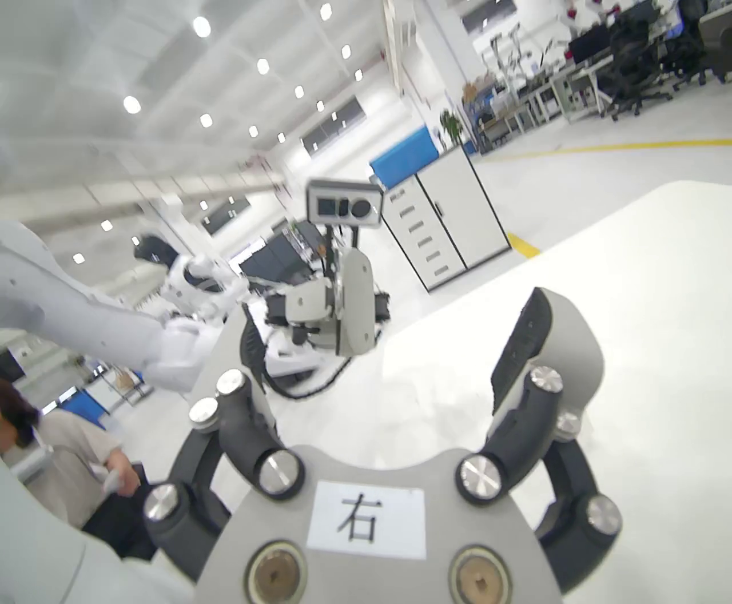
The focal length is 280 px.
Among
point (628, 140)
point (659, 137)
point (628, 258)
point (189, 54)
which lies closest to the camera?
point (628, 258)

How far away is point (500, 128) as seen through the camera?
5567 mm

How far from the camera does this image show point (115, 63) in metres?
2.980

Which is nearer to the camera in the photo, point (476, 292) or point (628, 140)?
point (476, 292)

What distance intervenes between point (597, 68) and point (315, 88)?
5.124 m

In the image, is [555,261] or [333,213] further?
[555,261]

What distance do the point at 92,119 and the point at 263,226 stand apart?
11.051 feet

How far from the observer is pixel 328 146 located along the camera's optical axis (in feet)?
20.431

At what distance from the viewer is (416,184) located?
199.9 cm

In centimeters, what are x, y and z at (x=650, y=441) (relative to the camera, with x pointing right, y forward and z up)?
(21.0, 18.7, -11.6)

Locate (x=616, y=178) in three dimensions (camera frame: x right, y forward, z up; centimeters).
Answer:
(197.0, 209.1, 87.0)

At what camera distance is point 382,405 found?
1.390ft

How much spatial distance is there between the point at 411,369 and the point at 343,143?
22.107 ft

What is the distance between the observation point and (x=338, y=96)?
6.011 metres

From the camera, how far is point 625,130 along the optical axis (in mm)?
2833

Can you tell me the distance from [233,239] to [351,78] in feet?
14.714

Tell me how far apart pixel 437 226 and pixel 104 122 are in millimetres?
4960

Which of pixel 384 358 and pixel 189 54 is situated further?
pixel 189 54

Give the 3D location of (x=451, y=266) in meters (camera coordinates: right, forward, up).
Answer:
(0.679, 2.281, 0.179)

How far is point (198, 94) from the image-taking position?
166.74 inches

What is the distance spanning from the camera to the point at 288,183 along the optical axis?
20.799ft

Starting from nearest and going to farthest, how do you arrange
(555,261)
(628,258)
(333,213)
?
(333,213) < (628,258) < (555,261)

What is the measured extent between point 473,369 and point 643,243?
11.37 inches
